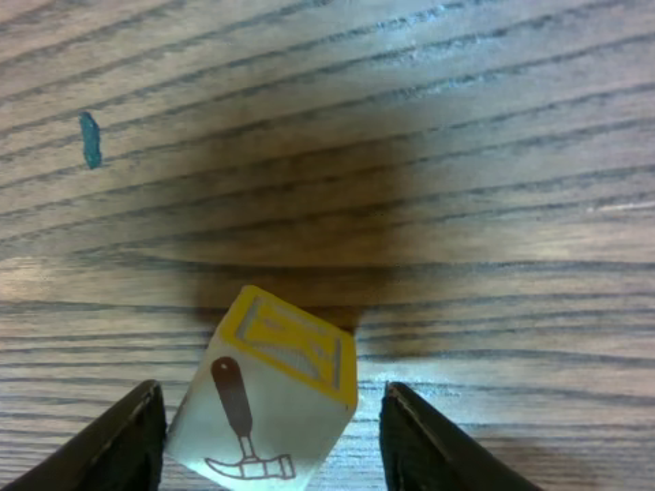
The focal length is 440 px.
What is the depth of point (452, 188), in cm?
9.6
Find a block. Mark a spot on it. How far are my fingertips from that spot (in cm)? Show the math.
Where the fingertips would meet: pixel (269, 406), depth ≈ 9.5 cm
Block: pixel (266, 409), depth ≈ 8.2 cm
Ahead = object depth - fingertip depth = 8.2 - 9.5 = -1.3 cm
Right of the fingertips ≈ 0.0 cm
Down from the fingertips ≈ -0.4 cm
Distance = √(ahead² + right² + down²) = √((-1.3)² + 0.0² + (-0.4)²) = 1.4 cm
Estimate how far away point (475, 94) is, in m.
0.09
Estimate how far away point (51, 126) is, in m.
0.11
